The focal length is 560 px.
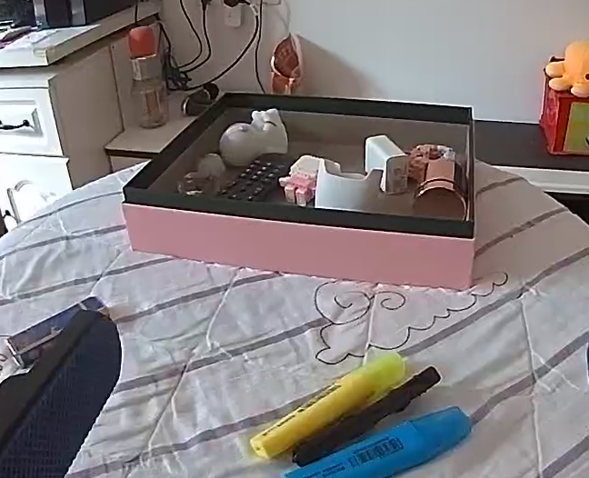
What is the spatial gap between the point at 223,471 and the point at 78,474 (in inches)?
3.27

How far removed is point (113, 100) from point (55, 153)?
23.3cm

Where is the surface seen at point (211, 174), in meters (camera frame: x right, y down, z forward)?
(-0.081, -0.061, 0.539)

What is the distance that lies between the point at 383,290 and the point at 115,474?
0.231m

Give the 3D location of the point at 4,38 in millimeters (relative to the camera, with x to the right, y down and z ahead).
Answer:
(-749, -475, 1223)

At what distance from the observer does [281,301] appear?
1.349 ft

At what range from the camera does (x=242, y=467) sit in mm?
290

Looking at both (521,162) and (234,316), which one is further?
(521,162)

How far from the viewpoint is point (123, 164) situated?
137.7 cm

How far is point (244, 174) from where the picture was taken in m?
0.535

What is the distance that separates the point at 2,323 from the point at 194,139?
0.895 feet

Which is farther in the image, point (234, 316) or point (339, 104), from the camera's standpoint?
point (339, 104)

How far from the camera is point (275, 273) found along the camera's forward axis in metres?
0.444

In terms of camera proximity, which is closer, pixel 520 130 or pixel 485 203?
pixel 485 203

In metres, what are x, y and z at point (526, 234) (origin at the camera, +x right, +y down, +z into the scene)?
(0.198, -0.001, 0.453)

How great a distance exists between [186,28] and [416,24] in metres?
0.658

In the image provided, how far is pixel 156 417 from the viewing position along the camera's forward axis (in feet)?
1.057

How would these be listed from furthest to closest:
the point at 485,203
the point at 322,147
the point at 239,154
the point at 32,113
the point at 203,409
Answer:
the point at 32,113
the point at 322,147
the point at 239,154
the point at 485,203
the point at 203,409

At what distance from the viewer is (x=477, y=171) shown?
552 millimetres

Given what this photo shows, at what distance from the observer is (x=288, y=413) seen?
0.323m

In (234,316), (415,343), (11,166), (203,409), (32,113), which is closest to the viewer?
(203,409)

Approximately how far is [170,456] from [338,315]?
0.513ft

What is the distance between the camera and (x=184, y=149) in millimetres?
542
